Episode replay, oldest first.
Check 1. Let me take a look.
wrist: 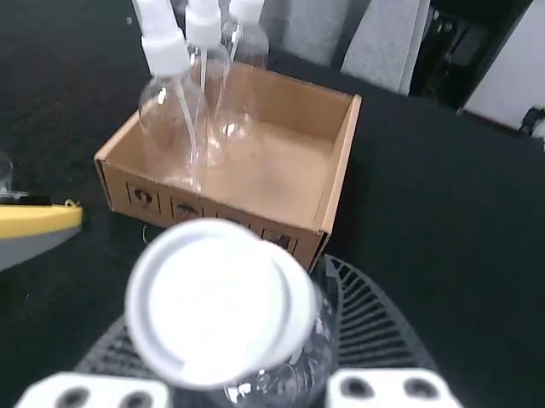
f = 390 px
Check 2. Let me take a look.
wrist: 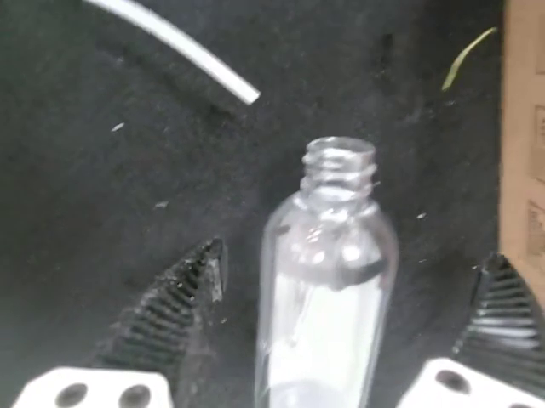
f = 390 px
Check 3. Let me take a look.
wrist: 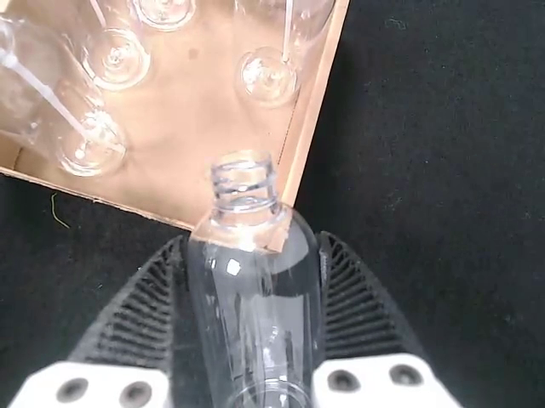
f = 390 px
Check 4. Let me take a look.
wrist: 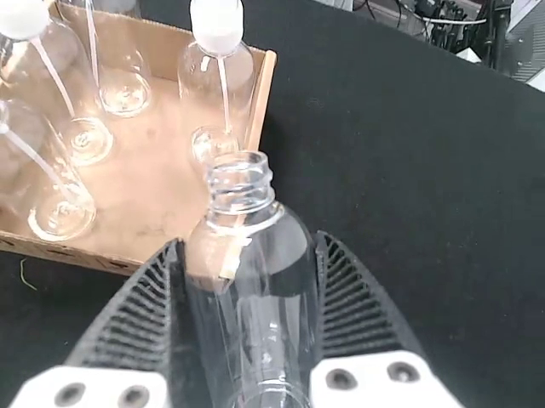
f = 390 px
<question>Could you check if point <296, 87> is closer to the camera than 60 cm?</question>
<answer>yes</answer>
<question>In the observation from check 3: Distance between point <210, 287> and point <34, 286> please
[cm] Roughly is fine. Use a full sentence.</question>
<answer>Point <34, 286> lies at a distance from point <210, 287> of about 14 cm.</answer>
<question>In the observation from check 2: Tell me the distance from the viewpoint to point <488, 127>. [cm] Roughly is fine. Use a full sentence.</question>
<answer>The camera is separated from point <488, 127> by 14 cm.</answer>
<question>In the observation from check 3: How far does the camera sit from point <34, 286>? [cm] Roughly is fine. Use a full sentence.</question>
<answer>The photo places point <34, 286> at a depth of 21 cm.</answer>
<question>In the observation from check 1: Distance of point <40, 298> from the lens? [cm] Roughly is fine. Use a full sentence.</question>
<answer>Along the camera's viewing axis, point <40, 298> is 24 cm out.</answer>
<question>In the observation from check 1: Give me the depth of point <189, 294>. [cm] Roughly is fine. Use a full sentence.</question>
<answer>Looking through the camera, point <189, 294> is about 9 cm away.</answer>
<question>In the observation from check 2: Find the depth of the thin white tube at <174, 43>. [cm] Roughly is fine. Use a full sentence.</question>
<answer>The distance between the lens and the thin white tube at <174, 43> is 12 cm.</answer>
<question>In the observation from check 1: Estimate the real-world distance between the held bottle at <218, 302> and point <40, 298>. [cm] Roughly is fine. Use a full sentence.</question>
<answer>Taking depth into account, the held bottle at <218, 302> and point <40, 298> are 20 cm apart.</answer>
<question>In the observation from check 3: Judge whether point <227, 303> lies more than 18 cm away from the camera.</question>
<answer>no</answer>
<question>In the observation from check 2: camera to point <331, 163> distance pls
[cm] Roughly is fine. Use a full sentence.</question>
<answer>From where the picture was taken, point <331, 163> is about 12 cm away.</answer>
